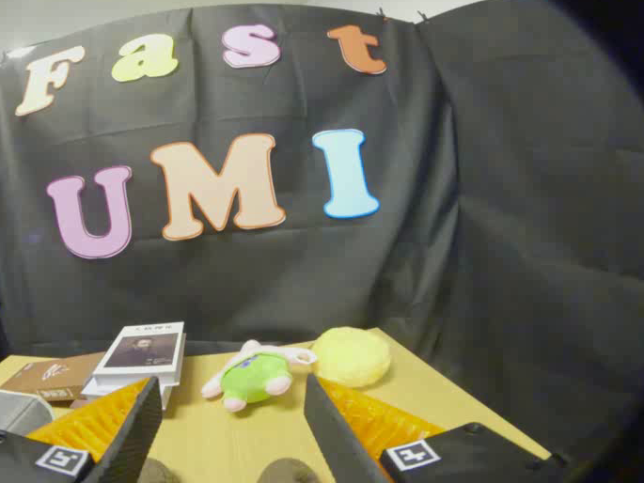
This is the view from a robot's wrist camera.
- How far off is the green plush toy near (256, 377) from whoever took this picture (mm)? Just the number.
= 477
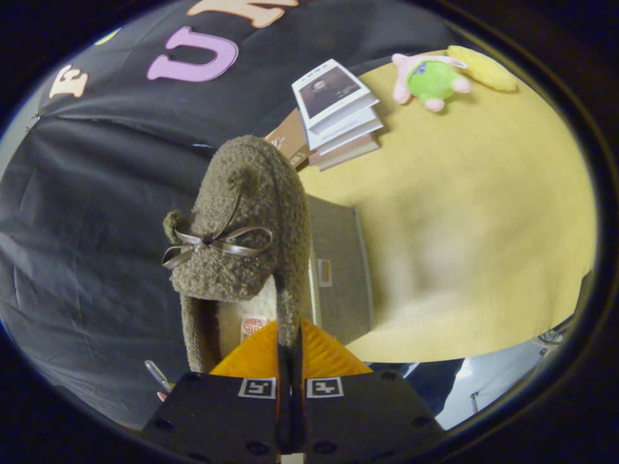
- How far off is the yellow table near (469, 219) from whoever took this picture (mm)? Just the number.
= 278
